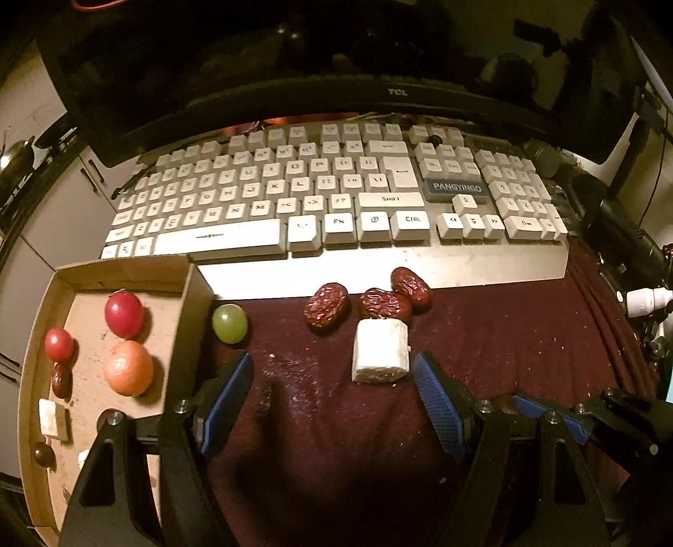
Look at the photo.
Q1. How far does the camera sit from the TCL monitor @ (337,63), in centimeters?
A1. Its depth is about 16.7 cm.

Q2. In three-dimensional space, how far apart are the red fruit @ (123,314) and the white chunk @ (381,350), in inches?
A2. Around 6.3 in, point to point.

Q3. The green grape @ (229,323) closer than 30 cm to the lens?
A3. yes

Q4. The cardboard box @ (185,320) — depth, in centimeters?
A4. The camera is 12.2 cm from the cardboard box @ (185,320).

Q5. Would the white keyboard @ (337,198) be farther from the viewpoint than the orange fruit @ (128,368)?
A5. yes

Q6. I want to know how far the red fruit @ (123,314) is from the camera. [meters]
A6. The camera is 0.127 m from the red fruit @ (123,314).

